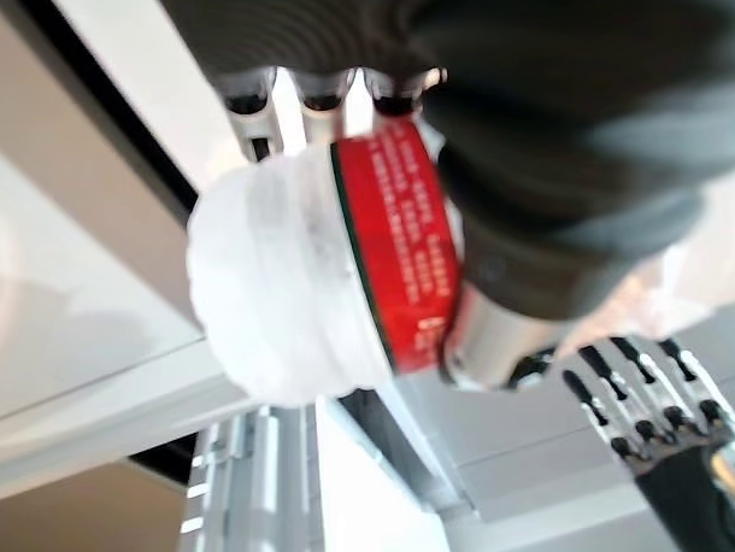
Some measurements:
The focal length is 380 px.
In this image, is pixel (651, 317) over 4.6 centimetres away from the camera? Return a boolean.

True

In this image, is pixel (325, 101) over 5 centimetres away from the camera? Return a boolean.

True

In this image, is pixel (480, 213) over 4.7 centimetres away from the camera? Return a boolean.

True

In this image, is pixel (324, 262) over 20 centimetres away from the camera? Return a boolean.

False

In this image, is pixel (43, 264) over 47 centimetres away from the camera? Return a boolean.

False

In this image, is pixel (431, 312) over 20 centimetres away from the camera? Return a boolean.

False

